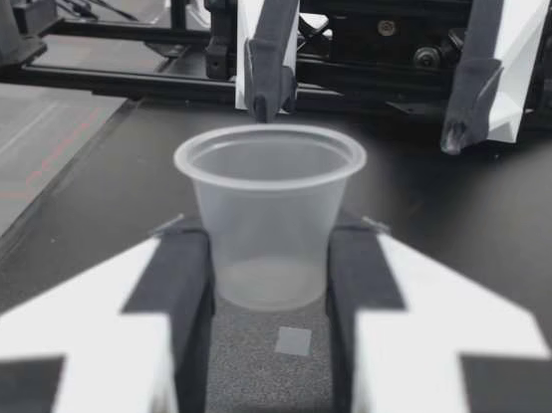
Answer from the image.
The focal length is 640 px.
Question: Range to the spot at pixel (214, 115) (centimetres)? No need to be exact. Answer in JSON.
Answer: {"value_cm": 66}

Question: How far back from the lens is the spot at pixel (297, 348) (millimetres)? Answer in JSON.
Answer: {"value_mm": 365}

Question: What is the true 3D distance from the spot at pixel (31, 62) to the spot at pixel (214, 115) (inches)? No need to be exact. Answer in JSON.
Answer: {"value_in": 10}

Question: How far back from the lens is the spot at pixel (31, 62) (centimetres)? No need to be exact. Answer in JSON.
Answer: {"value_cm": 76}

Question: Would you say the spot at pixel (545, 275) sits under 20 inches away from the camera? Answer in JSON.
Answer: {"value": true}

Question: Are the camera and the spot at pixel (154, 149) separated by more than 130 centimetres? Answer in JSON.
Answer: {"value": false}

